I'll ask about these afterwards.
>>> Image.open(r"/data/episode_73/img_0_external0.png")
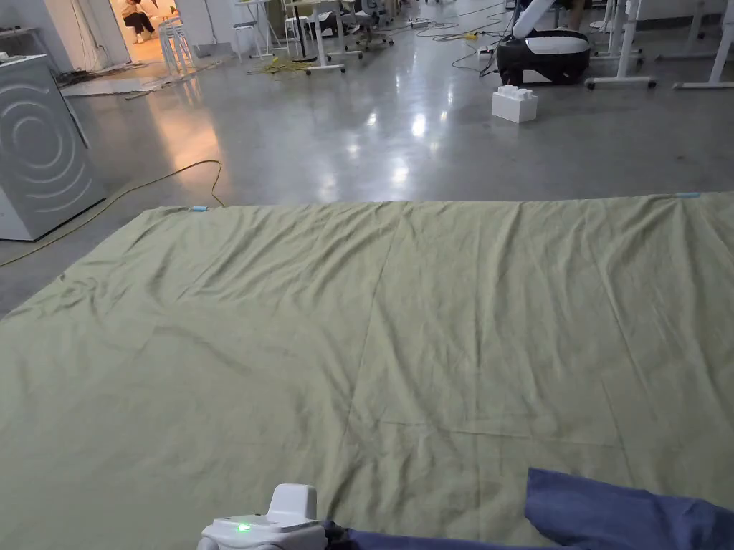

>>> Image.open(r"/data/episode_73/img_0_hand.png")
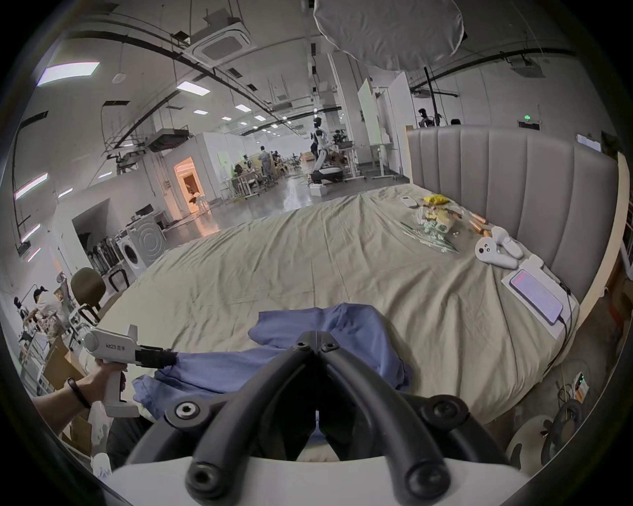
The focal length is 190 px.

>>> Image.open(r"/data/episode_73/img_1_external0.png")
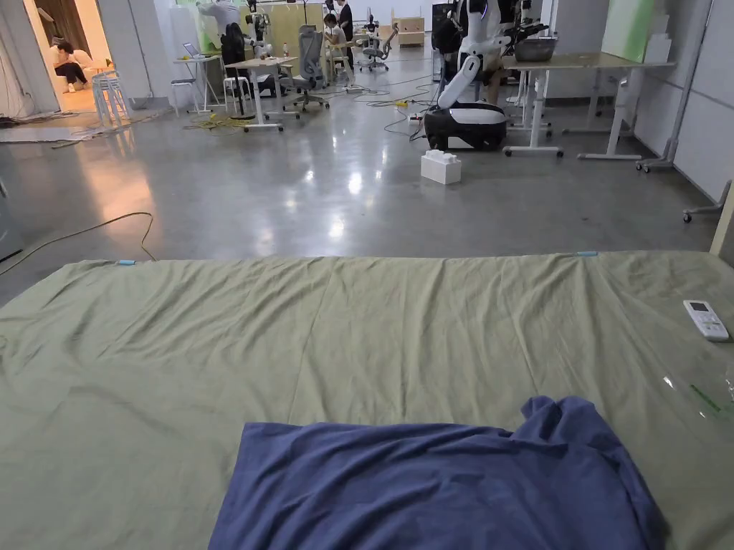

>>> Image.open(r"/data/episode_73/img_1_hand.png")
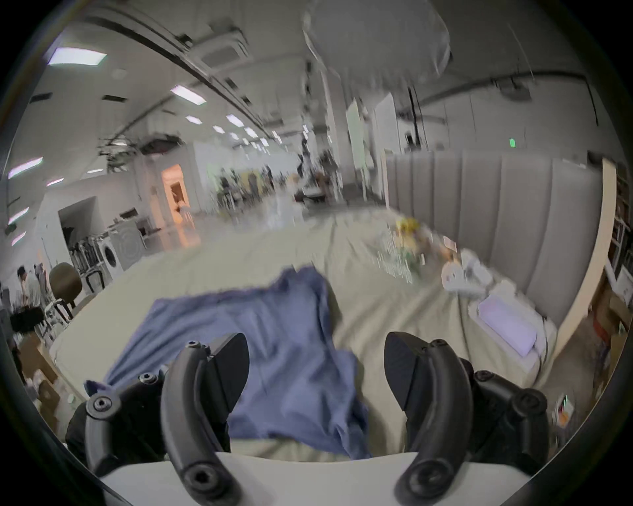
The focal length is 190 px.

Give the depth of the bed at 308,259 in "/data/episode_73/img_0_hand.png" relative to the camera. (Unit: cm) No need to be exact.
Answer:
about 59 centimetres
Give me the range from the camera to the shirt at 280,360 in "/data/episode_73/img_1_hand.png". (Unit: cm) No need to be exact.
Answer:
about 31 centimetres
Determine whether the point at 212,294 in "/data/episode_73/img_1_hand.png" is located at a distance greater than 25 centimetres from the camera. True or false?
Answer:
true
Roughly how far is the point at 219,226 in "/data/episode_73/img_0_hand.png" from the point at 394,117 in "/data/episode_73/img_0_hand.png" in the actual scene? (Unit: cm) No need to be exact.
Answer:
about 398 centimetres
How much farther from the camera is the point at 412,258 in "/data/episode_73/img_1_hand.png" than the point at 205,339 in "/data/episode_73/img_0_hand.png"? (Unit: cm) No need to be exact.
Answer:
15 centimetres
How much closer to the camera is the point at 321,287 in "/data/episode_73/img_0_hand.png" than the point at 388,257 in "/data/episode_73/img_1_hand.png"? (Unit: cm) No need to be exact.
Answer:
11 centimetres
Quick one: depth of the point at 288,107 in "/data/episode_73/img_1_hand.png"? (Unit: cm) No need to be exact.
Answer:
about 609 centimetres
